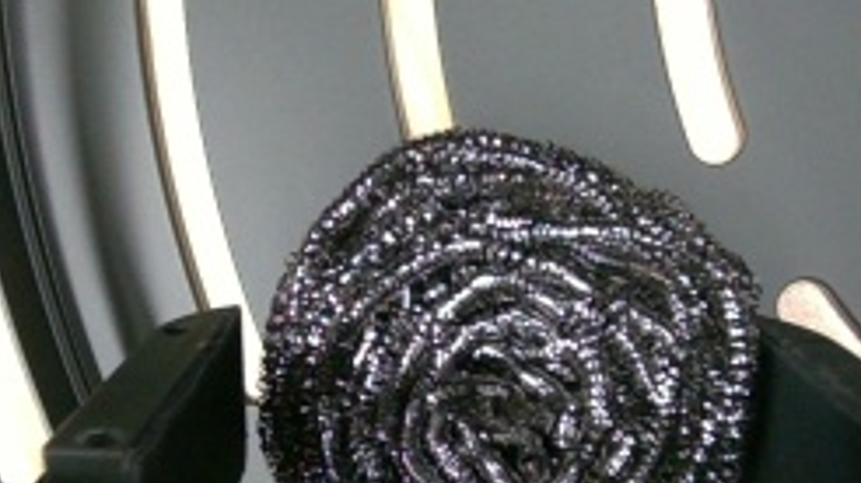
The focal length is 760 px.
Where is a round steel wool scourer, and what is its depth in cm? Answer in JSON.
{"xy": [512, 362], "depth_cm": 6.9}
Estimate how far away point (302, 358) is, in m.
0.077
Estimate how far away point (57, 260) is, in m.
0.130
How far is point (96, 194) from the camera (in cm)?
12.9
